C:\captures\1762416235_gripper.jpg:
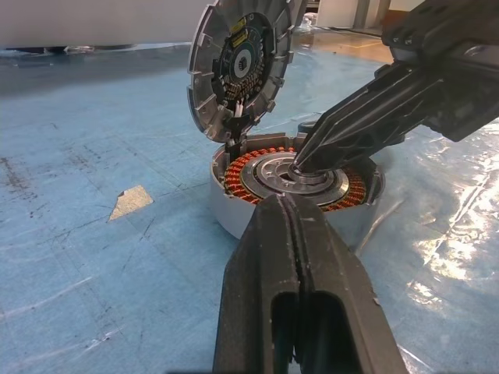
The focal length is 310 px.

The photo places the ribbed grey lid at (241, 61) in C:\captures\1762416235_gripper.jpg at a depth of 17.3 cm.
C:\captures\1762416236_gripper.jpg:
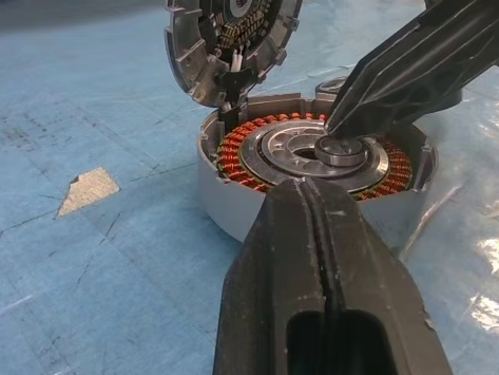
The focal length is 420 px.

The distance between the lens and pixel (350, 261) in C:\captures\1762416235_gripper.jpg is 6.8 cm.
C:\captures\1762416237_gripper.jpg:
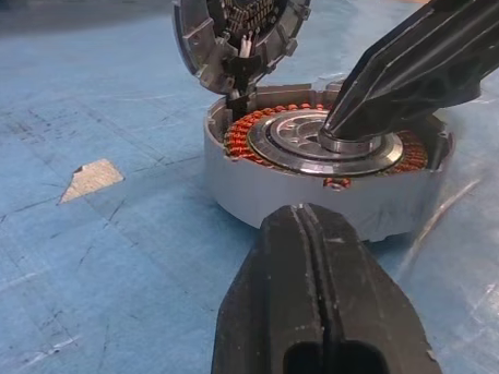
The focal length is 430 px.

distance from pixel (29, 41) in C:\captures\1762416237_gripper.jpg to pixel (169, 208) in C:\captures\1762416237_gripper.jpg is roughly 30.5 cm
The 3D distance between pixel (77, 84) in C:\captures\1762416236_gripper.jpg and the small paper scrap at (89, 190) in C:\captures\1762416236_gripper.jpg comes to 13.2 cm.
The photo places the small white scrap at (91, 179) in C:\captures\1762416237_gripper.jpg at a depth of 18.9 cm.
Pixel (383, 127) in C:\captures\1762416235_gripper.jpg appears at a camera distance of 14.6 cm.
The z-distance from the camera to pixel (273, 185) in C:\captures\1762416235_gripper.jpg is 16.1 cm.
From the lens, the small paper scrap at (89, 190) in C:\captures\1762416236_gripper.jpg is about 18.7 cm away.
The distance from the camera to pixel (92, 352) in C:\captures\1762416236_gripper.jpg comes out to 12.2 cm.
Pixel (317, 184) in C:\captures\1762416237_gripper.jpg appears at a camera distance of 13.4 cm.
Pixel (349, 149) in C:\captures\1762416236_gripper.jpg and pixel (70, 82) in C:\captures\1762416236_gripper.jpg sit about 21.6 cm from each other.
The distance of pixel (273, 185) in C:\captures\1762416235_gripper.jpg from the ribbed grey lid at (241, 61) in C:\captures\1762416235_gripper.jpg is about 7.2 cm.
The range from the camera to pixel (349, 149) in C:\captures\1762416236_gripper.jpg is 16.2 cm.
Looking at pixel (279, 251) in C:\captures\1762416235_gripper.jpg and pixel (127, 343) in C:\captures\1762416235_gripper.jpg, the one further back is pixel (127, 343) in C:\captures\1762416235_gripper.jpg.
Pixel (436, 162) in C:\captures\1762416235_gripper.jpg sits 25.0 cm from the camera.
